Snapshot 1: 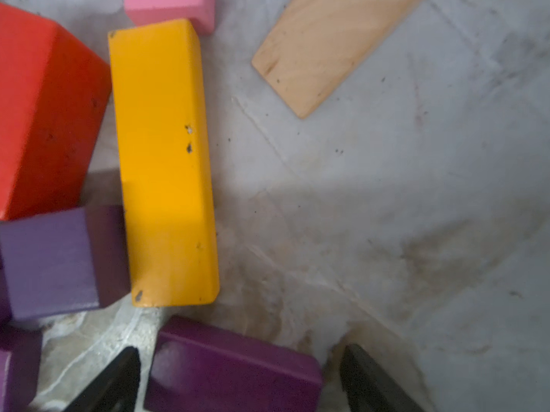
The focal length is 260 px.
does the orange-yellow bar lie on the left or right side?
Left.

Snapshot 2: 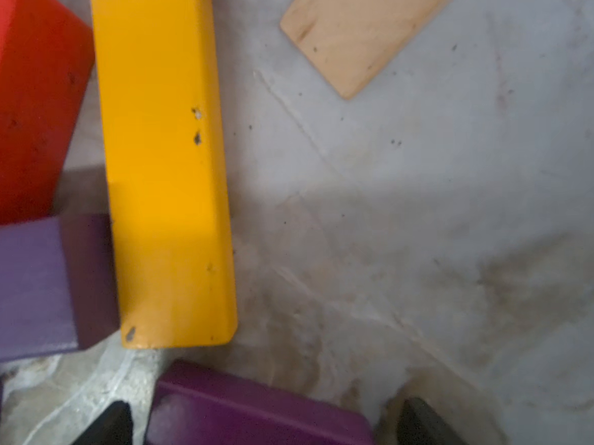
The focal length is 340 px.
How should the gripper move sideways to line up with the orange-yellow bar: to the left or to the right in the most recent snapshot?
Left.

